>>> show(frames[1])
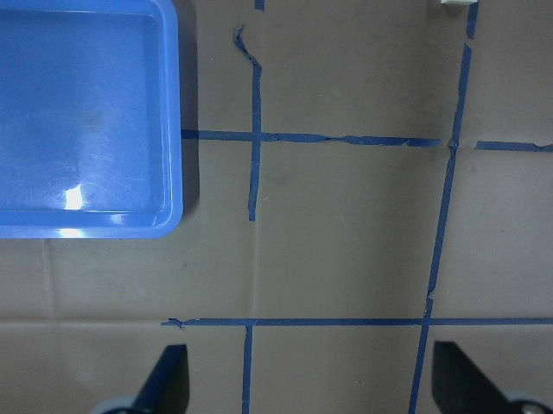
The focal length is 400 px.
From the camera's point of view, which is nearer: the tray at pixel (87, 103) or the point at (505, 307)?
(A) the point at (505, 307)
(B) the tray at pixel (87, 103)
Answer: (B)
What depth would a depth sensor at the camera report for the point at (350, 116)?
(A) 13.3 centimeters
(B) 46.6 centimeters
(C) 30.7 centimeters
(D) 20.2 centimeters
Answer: (B)
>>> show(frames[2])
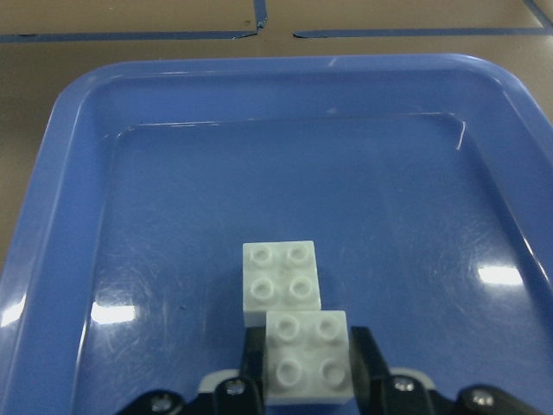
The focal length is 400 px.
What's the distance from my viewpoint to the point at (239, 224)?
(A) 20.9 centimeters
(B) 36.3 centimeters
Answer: (A)
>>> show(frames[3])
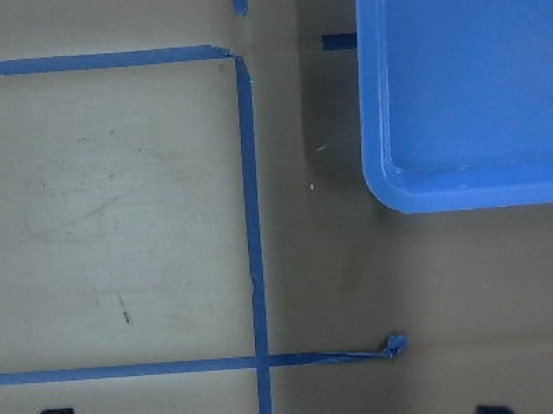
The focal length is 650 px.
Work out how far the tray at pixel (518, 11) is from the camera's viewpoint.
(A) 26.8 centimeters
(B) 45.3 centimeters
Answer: (B)
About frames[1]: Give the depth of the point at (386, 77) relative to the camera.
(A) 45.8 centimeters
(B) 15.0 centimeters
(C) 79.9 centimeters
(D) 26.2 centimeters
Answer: (A)
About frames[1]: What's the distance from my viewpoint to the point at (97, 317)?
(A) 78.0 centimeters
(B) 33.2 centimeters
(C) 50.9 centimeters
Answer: (C)
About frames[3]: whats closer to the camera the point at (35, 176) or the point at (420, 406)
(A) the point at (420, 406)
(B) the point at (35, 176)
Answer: (B)
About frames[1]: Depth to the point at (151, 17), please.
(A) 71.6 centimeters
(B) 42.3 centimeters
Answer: (B)
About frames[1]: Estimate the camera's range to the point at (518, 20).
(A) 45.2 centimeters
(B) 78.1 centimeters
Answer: (A)
